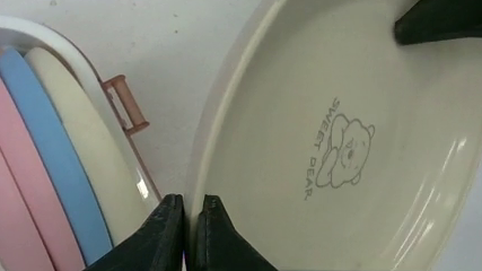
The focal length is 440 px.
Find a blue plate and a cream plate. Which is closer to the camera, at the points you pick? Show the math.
Blue plate: pixel (51, 139), depth ~ 27.1 cm
Cream plate: pixel (339, 139), depth ~ 19.5 cm
Compare the depths: 19.5 < 27.1
Closer to the camera: cream plate
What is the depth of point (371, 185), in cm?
21.8
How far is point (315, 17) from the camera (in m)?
0.167
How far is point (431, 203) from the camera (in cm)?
23.6
